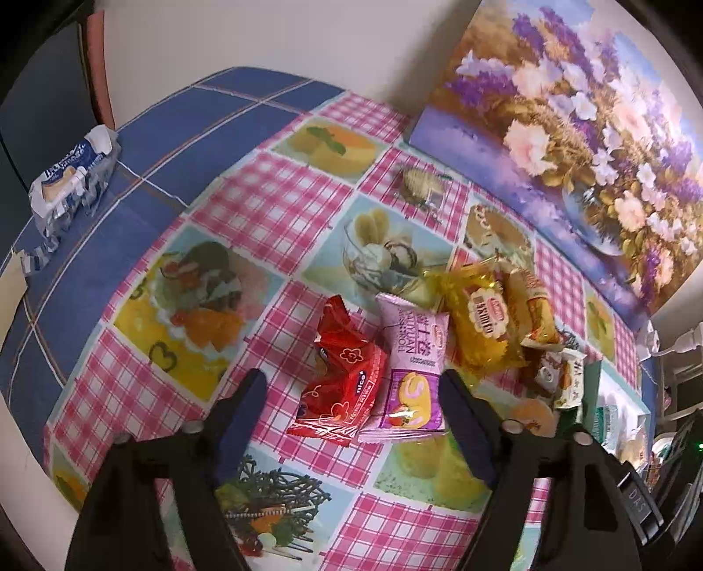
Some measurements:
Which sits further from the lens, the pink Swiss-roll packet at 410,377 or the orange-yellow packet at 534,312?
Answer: The orange-yellow packet.
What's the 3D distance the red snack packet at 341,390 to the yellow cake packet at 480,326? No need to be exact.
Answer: Roughly 0.13m.
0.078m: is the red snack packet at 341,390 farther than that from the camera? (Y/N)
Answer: Y.
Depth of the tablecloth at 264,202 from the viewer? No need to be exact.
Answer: Roughly 0.24m.
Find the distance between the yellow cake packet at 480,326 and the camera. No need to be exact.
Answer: Roughly 0.19m.
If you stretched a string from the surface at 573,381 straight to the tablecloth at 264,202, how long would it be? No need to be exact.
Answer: Roughly 0.38m.
